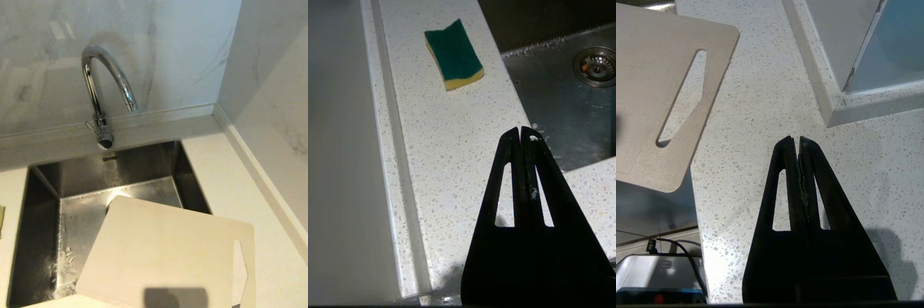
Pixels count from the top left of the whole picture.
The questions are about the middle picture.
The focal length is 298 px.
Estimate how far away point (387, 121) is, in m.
0.324
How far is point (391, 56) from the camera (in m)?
0.411
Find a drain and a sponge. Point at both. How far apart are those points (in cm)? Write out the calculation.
Drain: at (599, 66), depth ≈ 66.8 cm
Sponge: at (453, 55), depth ≈ 39.0 cm
Gap across the image ≈ 29.8 cm
Depth gap = 66.8 - 39.0 = 27.8 cm
Distance = √(gap across the image² + depth gap²) = √(29.8² + 27.8²) = 40.8 cm
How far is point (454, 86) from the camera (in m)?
0.388
